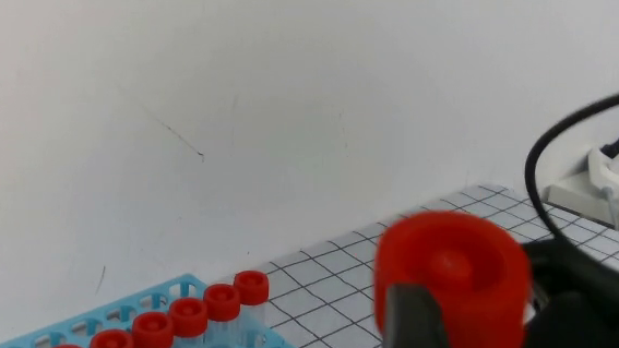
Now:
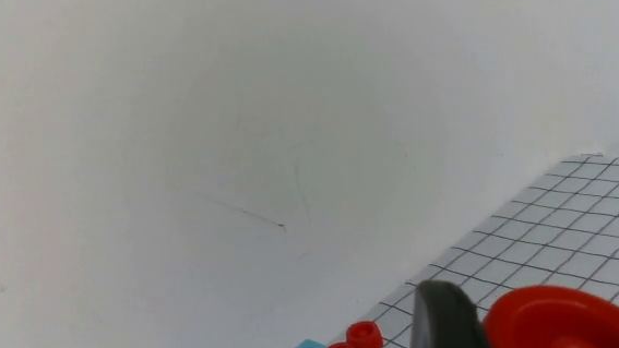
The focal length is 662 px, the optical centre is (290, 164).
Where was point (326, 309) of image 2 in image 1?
[217, 251]
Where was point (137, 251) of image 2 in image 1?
[42, 126]
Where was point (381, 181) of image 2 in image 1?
[311, 145]
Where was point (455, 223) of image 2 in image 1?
[365, 209]
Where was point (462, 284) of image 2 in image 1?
[351, 268]
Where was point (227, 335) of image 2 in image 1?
[109, 245]
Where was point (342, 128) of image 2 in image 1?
[293, 77]
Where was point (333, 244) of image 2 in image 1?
[245, 190]
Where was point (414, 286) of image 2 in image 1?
[307, 256]
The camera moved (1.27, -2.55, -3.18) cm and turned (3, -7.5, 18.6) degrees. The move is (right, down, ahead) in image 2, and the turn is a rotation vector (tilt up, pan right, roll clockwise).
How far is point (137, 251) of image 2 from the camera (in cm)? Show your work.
In image 1: (42, 126)
Lens distortion: small
With the camera's turn undone = (42, 126) rotated by (-3, 7.5, -18.6) degrees = (141, 225)
Shift in y = 225 - 251 = -26 px
Pixels from centre = 225 - 164 = 61 px
Depth = (focal length × move down - pixels from centre × move ahead) / shift = (662 × (-2.55) - 61 × (-3.18)) / (-26) = (-1688.1 - (-193.98)) / (-26) = -1494.12 / (-26) = 57.5 cm
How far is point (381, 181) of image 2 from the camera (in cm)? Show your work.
In image 1: (311, 145)
Lens distortion: small
With the camera's turn undone = (311, 145) rotated by (-3, 7.5, -18.6) degrees = (395, 159)
Shift in y = 159 - 181 = -22 px
Pixels from centre = 159 - 164 = -5 px
Depth = (focal length × move down - pixels from centre × move ahead) / shift = (662 × (-2.55) - (-5) × (-3.18)) / (-22) = (-1688.1 - 15.9) / (-22) = -1704 / (-22) = 77.5 cm
